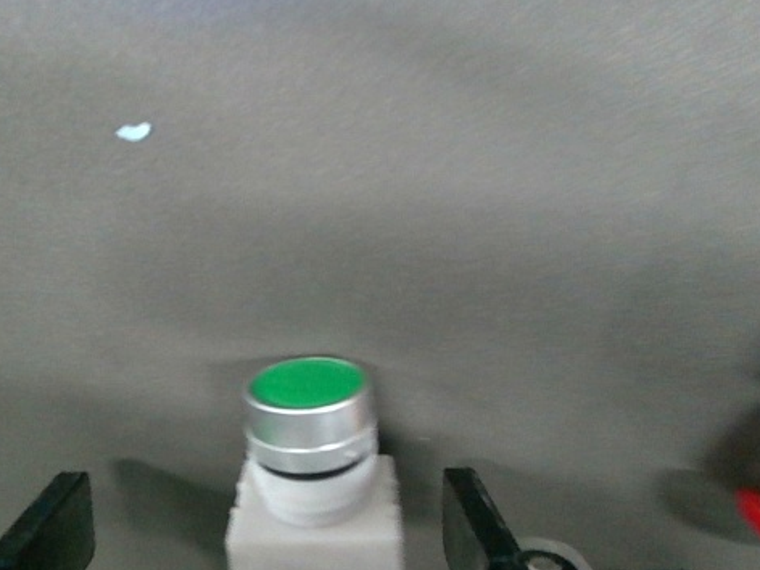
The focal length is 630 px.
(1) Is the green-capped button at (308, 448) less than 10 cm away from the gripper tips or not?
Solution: Yes.
